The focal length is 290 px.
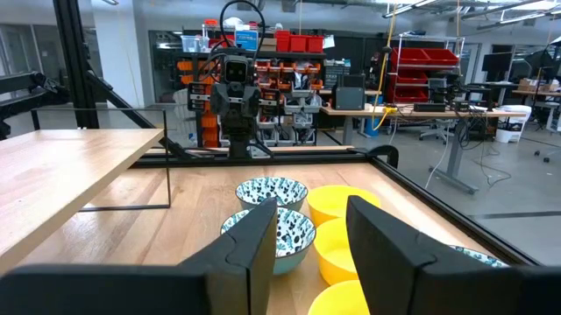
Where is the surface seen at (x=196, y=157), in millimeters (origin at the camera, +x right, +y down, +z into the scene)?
(-225, -6, 748)

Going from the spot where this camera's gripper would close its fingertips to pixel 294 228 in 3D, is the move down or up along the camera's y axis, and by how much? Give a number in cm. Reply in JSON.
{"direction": "down", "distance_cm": 7.2}

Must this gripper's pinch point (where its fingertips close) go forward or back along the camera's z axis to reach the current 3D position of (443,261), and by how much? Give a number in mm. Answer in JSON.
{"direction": "back", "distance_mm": 51}

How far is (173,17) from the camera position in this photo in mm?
4110

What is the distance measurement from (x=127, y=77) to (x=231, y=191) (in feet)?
14.47

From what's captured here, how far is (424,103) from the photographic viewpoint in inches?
99.62

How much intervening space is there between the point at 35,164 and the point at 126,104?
0.45m

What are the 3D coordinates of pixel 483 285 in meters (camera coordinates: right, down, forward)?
(0.030, 0.019, 0.041)

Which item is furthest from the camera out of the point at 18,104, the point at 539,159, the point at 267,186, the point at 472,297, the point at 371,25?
the point at 371,25

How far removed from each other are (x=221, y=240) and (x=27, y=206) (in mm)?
227

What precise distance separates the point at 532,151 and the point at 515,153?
1.076ft

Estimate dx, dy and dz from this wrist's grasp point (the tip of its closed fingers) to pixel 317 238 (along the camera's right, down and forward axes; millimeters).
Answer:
(40, 93, 289)

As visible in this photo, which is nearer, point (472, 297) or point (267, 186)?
point (472, 297)

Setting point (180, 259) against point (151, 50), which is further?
point (151, 50)

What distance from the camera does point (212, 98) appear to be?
22.29 inches

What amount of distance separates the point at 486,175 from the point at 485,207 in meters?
0.90

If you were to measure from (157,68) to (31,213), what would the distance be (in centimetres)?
456.5

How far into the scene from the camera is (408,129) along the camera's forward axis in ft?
15.64

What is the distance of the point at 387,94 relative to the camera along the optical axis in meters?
4.18

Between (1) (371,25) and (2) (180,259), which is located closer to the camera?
(2) (180,259)

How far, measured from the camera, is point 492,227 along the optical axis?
207.2cm

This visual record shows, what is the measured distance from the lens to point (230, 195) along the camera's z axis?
58.6 centimetres

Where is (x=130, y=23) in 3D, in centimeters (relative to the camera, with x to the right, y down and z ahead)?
(-219.6, -197.4, 405.0)

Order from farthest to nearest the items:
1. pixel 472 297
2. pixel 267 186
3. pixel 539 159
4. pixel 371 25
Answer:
pixel 371 25 > pixel 539 159 > pixel 267 186 > pixel 472 297

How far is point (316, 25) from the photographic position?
179.44 inches

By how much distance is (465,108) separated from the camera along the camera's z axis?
2511 mm

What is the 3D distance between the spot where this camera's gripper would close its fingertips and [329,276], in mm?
270
